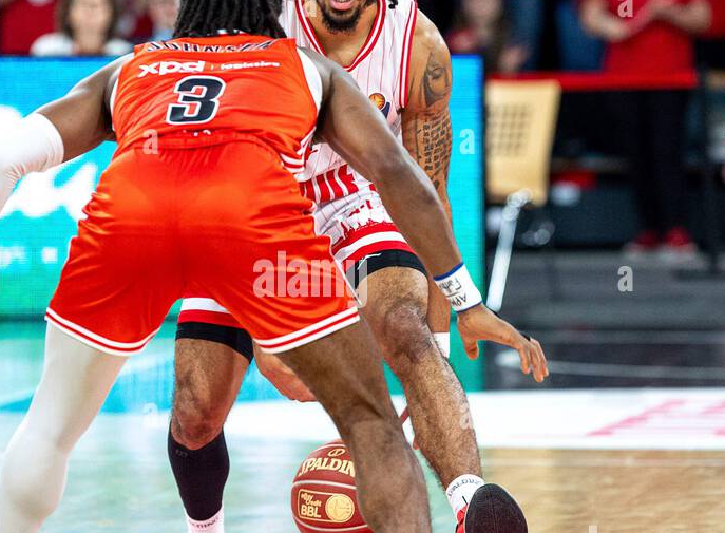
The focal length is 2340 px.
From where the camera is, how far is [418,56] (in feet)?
23.3

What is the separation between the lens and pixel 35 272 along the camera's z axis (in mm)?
15086

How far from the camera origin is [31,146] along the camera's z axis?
5622mm

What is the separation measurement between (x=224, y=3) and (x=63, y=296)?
88 cm

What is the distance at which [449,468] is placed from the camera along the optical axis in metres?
6.45

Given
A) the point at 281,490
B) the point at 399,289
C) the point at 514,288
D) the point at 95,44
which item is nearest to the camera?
the point at 399,289

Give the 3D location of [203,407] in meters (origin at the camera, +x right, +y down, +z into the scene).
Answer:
(-0.47, 0.41, 6.84)

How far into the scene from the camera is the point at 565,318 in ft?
51.3

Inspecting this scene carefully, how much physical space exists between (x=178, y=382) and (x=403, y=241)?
0.78m

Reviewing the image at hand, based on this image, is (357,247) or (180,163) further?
(357,247)

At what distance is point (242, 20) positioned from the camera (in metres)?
5.86

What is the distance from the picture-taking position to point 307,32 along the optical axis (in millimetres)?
7070

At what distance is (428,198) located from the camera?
5.80m

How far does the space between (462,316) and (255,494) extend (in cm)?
315

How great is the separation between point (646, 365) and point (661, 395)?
128 centimetres

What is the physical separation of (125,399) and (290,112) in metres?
6.50

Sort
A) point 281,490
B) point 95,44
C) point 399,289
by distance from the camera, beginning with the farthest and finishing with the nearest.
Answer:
point 95,44 > point 281,490 > point 399,289

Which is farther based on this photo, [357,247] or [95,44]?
[95,44]

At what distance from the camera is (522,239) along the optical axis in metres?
18.2

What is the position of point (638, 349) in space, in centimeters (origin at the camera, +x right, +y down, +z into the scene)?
(165, 50, 1395)

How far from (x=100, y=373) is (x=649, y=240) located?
13.8 m

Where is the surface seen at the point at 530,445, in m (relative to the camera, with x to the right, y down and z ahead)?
(0.72, 0.77, 10.09)

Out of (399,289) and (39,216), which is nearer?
(399,289)
